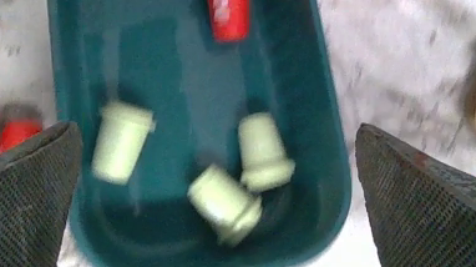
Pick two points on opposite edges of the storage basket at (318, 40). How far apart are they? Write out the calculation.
Physical size ≈ 16.4 cm
Opposite edges: (54, 95), (329, 64)
Size in the image = √((329 - 54)² + (95 - 64)²) = 277 px
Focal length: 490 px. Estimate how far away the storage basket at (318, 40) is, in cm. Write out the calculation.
Distance from the camera = focal length · physical size / size in the image = 490 · 16.4 / 277 = 29.0 cm
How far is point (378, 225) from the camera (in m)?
0.13
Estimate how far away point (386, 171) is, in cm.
12.2
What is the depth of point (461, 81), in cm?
41.5
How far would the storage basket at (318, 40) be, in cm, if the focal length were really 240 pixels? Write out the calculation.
Distance from the camera = focal length · physical size / size in the image = 240 · 16.4 / 277 = 14.2 cm
